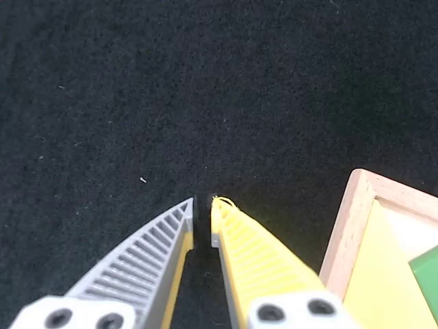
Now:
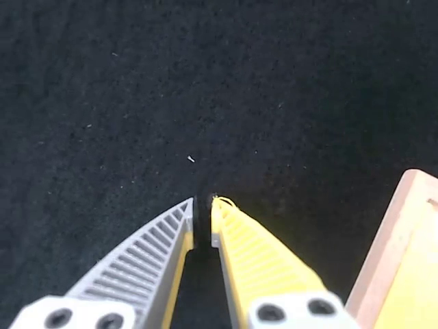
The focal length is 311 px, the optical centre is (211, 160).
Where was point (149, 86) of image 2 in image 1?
[97, 114]
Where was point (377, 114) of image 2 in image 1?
[319, 120]
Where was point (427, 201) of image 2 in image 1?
[374, 198]
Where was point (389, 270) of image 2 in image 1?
[345, 269]
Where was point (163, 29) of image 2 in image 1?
[106, 59]
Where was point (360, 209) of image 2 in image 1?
[312, 212]
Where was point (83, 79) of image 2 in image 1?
[32, 114]
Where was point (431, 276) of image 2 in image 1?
[388, 272]
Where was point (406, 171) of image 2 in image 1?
[353, 171]
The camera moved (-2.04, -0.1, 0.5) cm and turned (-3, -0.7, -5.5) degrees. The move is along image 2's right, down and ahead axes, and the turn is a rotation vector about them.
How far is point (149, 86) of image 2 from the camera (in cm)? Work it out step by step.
Match in image 1: (97, 114)
Lens distortion: small
With the camera's turn undone = (97, 114) rotated by (3, 0.7, 5.5) degrees = (106, 87)
Disparity in x = 106 - 149 = -43 px
Pixels from centre = 106 - 211 = -105 px
Depth = (focal length × move right - pixels from centre × move ahead) / disparity = (311 × (-2.04) - (-105) × 0.5) / (-43) = (-634.44 - (-52.5)) / (-43) = -581.94 / (-43) = 13.5 cm
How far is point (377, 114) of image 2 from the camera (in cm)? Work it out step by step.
Match in image 1: (319, 120)
Lens distortion: small
With the camera's turn undone = (319, 120) rotated by (3, 0.7, 5.5) degrees = (328, 114)
Disparity in x = 328 - 377 = -49 px
Pixels from centre = 328 - 211 = 117 px
Depth = (focal length × move right - pixels from centre × move ahead) / disparity = (311 × (-2.04) - 117 × 0.5) / (-49) = (-634.44 - 58.5) / (-49) = -692.94 / (-49) = 14.1 cm
